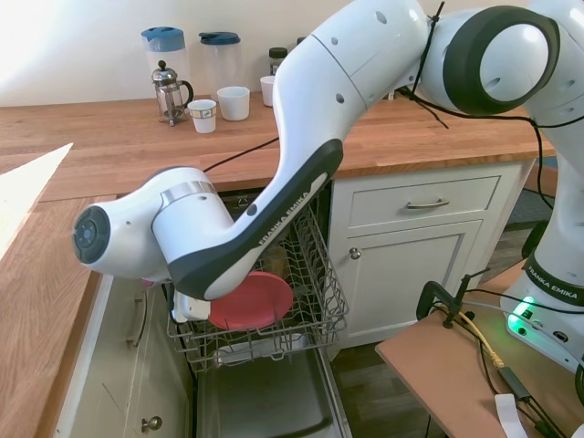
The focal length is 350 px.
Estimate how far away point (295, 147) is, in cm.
38.0
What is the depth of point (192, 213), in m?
0.427
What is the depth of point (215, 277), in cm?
40.3
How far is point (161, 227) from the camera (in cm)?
43.7
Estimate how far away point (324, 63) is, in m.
0.361
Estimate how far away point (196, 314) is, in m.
0.583
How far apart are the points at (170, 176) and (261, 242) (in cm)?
15.2
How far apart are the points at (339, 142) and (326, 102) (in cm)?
5.1
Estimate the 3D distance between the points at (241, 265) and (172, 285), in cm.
19.3
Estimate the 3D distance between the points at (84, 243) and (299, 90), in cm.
30.8
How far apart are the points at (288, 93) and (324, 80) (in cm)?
4.0
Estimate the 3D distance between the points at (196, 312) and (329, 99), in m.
0.405
